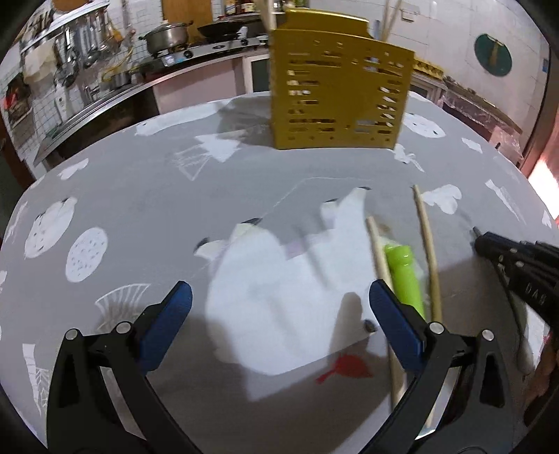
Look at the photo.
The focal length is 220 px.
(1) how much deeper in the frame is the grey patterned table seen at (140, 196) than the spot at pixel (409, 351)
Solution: 12.3 centimeters
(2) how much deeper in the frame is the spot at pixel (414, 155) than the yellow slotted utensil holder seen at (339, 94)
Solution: 4.3 centimeters
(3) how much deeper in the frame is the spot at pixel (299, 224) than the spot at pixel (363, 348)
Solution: 5.9 centimeters
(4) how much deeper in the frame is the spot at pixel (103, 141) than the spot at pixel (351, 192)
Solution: 9.5 centimeters
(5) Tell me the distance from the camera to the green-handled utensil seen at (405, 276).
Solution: 12.0 centimeters
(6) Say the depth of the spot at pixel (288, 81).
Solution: 17.1 centimeters
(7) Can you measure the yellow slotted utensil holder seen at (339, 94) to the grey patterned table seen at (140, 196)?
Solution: 22.4 centimeters
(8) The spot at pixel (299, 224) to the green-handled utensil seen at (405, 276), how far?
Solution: 8.5 centimeters
